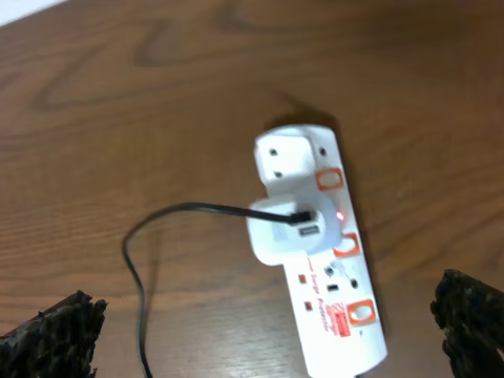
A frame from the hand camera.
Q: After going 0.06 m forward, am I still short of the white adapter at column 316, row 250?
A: yep
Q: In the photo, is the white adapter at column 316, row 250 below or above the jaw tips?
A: above
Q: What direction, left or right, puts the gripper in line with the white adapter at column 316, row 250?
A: right
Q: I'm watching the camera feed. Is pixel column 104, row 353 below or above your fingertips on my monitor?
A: below
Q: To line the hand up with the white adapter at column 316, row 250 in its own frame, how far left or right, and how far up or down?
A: 0.046 m to the right; 0.074 m down
